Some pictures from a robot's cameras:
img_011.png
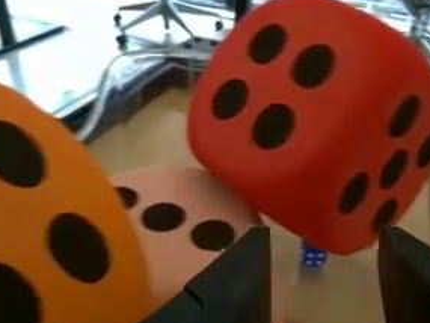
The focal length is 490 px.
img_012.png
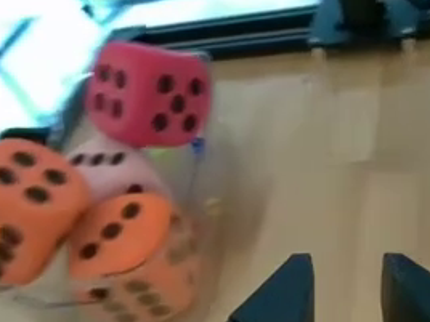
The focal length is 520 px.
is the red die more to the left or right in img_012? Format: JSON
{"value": "left"}
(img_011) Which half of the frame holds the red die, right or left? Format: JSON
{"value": "right"}
